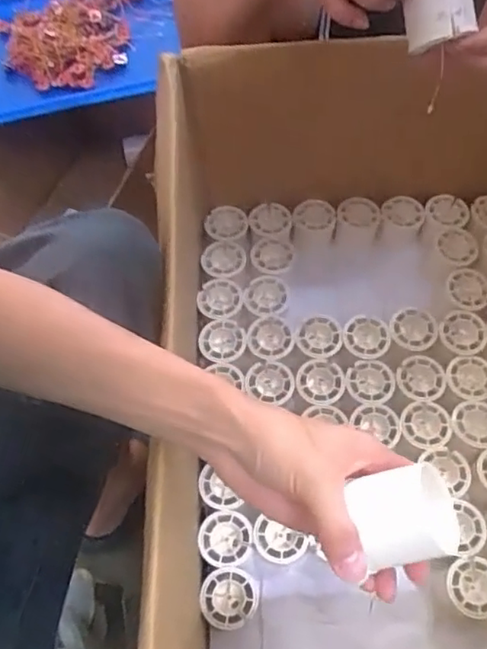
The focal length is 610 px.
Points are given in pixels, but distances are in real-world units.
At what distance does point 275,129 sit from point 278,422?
0.46 metres

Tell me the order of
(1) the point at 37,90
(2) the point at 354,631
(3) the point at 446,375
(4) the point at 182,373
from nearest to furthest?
(4) the point at 182,373, (2) the point at 354,631, (3) the point at 446,375, (1) the point at 37,90

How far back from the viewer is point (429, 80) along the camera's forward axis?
647mm

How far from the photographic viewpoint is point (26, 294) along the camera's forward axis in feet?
1.36

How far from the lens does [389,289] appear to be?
78.3 cm

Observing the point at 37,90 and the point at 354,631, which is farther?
the point at 37,90

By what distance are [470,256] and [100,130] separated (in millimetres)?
658

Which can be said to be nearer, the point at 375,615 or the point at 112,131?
the point at 375,615

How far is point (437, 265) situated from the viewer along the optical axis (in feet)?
2.51

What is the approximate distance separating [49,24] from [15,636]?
0.81 metres

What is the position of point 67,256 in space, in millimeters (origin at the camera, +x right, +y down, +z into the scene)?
(-135, -52, 471)

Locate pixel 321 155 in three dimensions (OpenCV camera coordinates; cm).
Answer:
(9.6, -20.8, 75.7)

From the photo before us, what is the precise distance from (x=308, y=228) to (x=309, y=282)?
70mm

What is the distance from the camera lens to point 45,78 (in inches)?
34.53

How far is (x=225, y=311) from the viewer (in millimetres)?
732

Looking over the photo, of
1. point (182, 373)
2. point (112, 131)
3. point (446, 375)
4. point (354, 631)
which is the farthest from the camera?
point (112, 131)

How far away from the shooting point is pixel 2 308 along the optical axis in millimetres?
414

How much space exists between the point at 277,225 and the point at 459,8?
0.36 m

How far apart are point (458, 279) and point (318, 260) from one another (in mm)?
177

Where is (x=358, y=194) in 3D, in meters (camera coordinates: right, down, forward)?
(0.151, -0.170, 0.803)

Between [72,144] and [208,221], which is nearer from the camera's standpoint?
[208,221]

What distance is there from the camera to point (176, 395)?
0.38 metres

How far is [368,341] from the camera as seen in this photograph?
2.303ft
